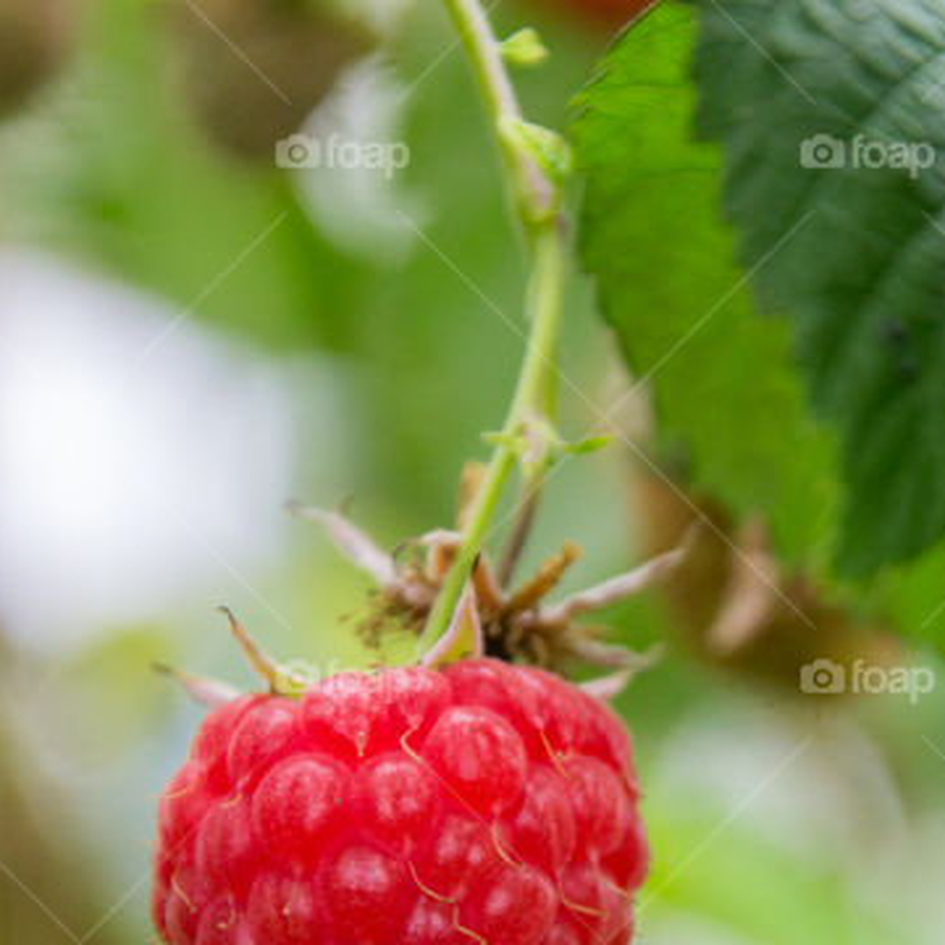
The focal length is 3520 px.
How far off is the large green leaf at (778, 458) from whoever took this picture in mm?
152
